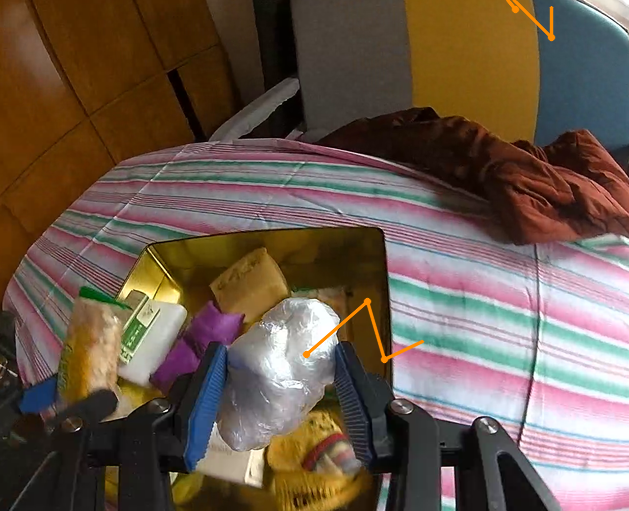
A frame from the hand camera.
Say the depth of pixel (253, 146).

22.0 inches

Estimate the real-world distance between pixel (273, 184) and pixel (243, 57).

45.0 inches

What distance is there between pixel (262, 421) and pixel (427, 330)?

7.4 inches

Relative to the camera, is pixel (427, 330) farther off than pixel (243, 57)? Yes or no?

no

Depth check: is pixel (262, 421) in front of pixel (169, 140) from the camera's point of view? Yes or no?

yes

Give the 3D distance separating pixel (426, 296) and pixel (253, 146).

17.4 inches

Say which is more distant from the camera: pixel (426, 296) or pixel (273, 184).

pixel (273, 184)

